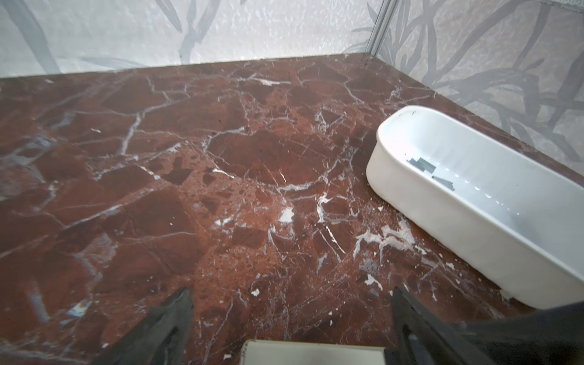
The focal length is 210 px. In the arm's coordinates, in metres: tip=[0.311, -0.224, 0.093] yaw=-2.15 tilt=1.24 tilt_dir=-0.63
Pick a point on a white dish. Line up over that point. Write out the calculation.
White dish: at (524, 247)
Spot straight below the gripper: (272, 336)
Gap right in the image ≈ 0.201 m
Gap up in the image ≈ 0.051 m
Image right, in the arm's axes = (cos(yaw), sin(yaw)) = (cos(-2.15), sin(-2.15)) = (-0.547, -0.837)
Image up, in the arm's axes = (-sin(yaw), cos(yaw)) = (0.837, -0.547)
Move = gap right × image right + gap up × image up = 0.201 × (-0.547, -0.837) + 0.051 × (0.837, -0.547) = (-0.067, -0.196) m
Target = tip + move = (0.311, -0.224) + (-0.067, -0.196) = (0.244, -0.420) m
Length of the move = √((-0.067)² + (-0.196)²) = 0.207 m
Lined up to begin with (within 0.02 m)? 0.207 ≥ 0.02, so no
